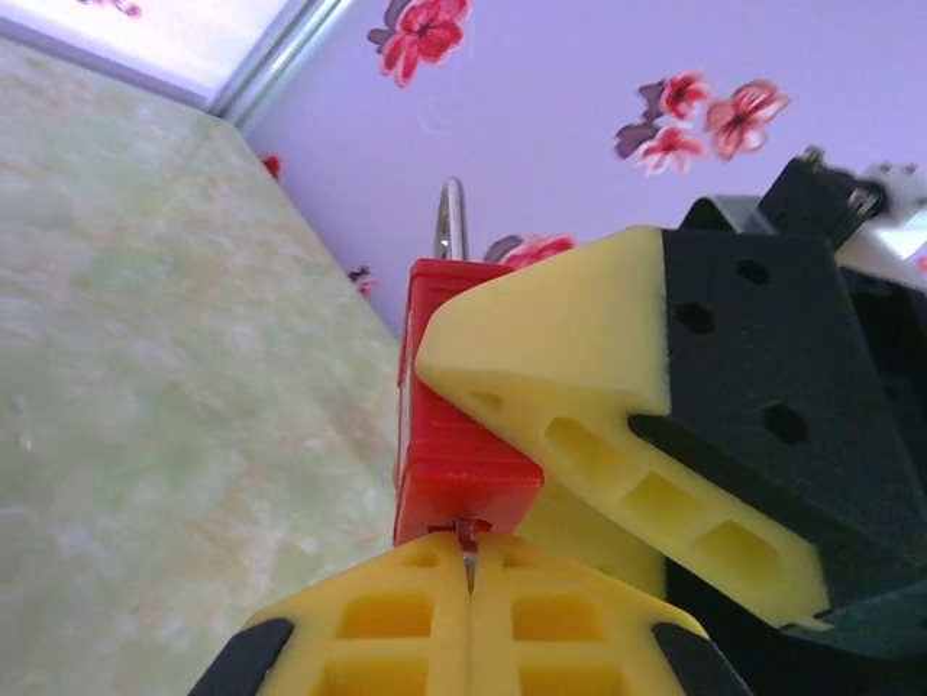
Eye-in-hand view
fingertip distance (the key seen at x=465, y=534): 0.9 centimetres
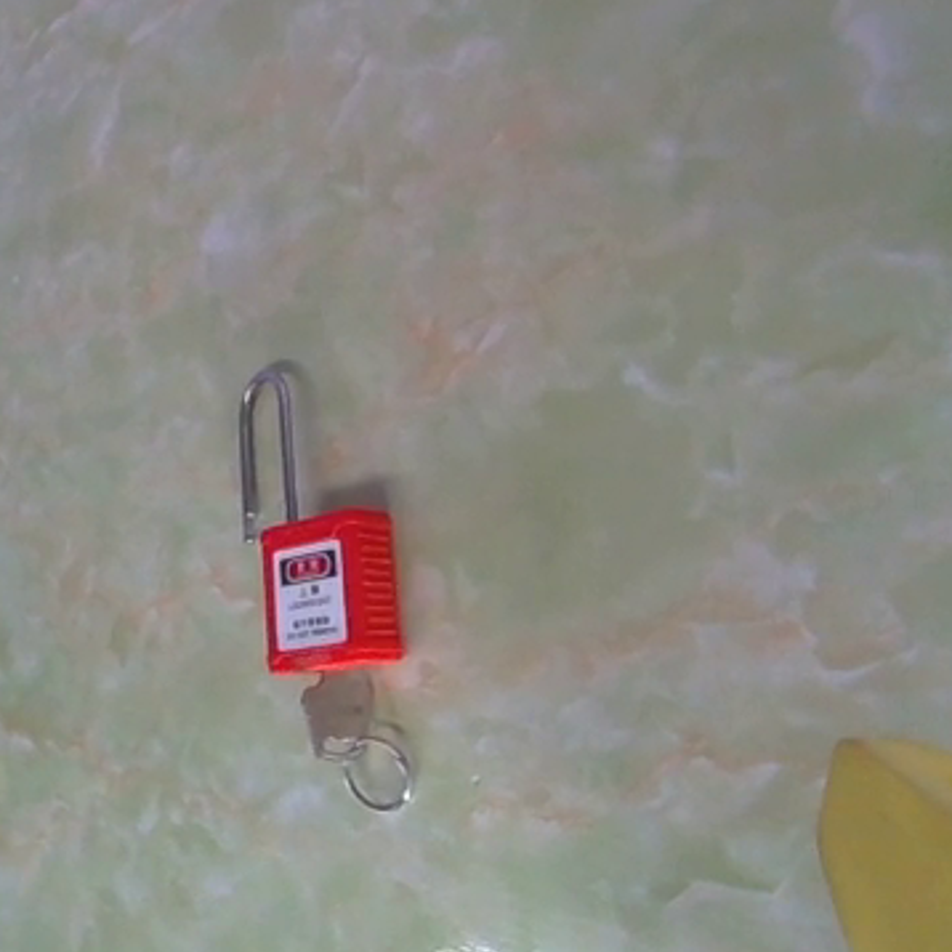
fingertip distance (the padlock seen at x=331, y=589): 21.4 centimetres
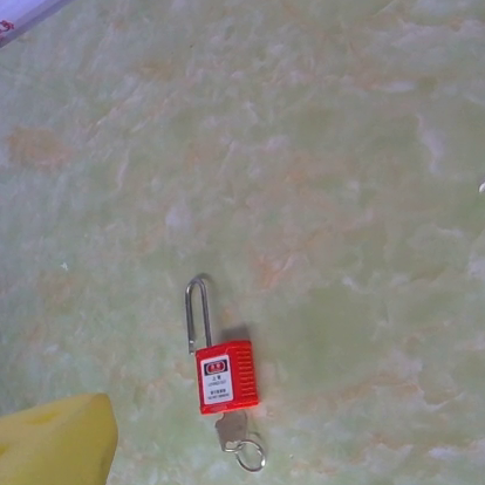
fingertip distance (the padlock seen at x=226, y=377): 23.3 centimetres
